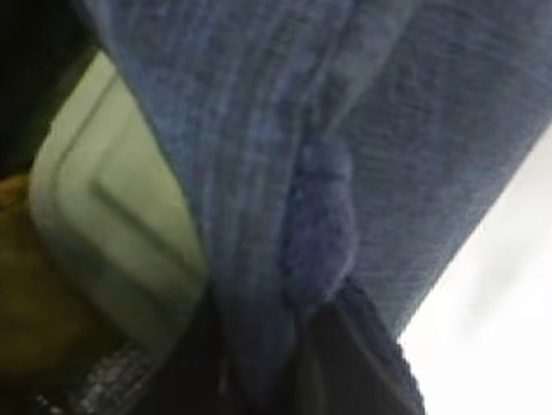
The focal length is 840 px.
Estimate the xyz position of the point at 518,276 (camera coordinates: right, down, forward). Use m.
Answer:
(0.084, 0.024, 0.297)

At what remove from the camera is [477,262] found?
29.9cm

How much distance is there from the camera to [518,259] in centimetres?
29.6

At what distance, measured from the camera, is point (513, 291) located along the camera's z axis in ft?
0.98

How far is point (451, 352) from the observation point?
0.30 m

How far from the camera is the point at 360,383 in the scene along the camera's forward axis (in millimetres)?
91

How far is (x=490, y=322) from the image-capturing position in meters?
0.30

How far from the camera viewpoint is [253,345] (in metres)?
0.10

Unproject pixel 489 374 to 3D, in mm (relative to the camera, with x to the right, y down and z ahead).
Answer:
(75, 58, 303)

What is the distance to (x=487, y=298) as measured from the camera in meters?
0.30

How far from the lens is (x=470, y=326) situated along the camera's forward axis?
0.992ft
